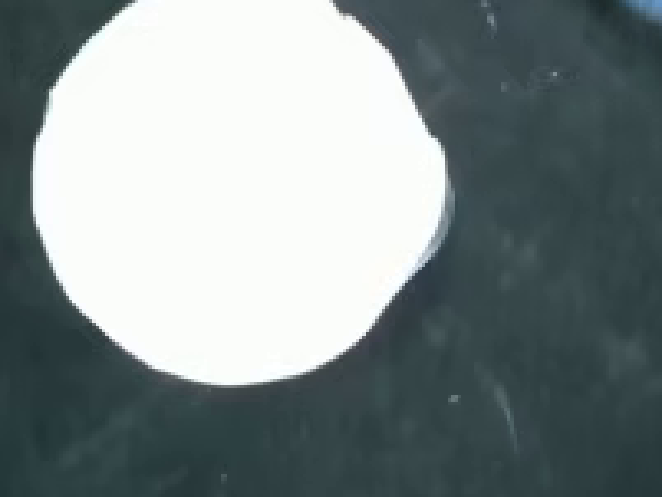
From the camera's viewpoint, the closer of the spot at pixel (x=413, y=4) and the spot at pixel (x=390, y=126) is the spot at pixel (x=390, y=126).
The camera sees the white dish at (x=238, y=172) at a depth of 26cm.
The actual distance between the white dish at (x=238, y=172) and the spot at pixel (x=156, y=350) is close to 5cm.
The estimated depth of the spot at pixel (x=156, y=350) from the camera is 27cm.
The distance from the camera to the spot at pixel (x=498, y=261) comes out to 31cm.
